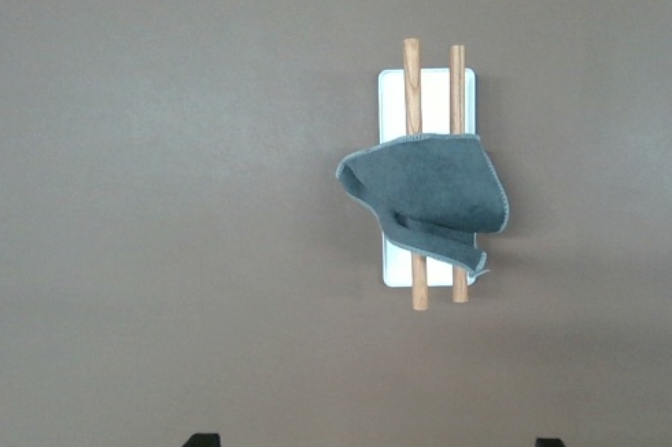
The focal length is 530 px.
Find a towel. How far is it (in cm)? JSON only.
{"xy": [431, 187], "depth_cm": 47.2}
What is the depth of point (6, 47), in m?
0.577
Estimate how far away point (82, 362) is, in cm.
62.9
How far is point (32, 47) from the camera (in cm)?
57.8
